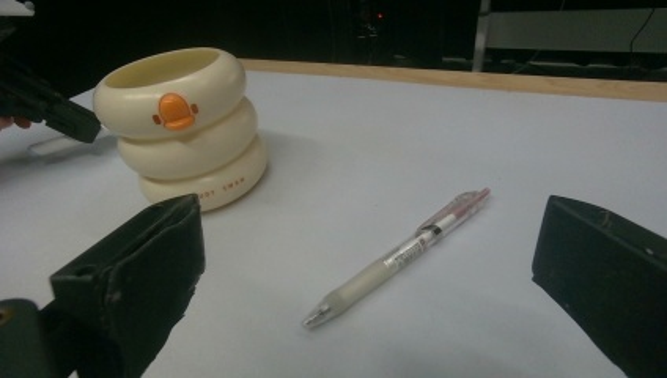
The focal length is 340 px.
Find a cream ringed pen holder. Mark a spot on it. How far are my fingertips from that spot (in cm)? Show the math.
Where the fingertips would meet: at (360, 208), depth ≈ 11.2 cm
Cream ringed pen holder: at (175, 107), depth ≈ 20.2 cm
Forward = object depth - fingertip depth = 20.2 - 11.2 = 9.0 cm
Right of the fingertips ≈ -10.2 cm
Down from the fingertips ≈ -5.5 cm
Distance = √(forward² + right² + down²) = √(9.0² + (-10.2)² + (-5.5)²) = 14.7 cm
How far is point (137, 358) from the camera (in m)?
0.061
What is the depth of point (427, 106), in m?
0.352
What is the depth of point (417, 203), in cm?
24.0
